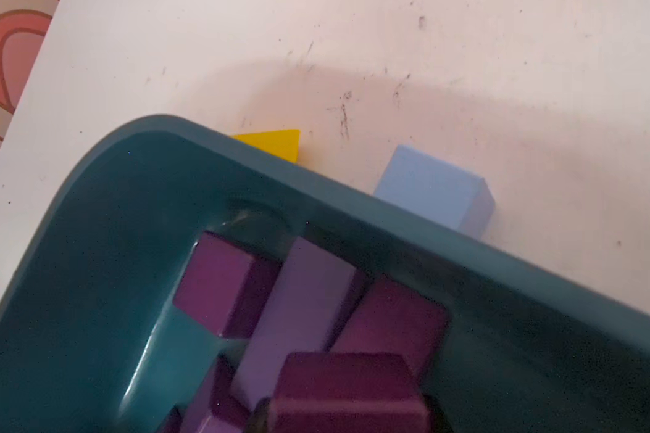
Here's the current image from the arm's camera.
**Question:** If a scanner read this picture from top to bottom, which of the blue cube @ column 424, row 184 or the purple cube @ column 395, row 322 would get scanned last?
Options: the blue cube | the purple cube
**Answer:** the purple cube

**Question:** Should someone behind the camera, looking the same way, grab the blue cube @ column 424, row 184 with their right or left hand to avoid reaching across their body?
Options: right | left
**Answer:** right

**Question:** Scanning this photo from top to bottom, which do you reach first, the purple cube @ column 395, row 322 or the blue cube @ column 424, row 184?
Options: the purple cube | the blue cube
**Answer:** the blue cube

